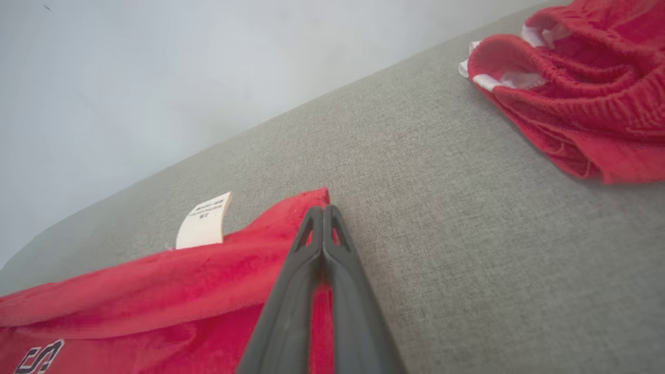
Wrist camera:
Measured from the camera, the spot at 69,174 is 551 mm away.
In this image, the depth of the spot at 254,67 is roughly 431 mm.
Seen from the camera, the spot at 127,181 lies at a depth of 572 mm.
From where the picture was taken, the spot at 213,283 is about 131 mm away.
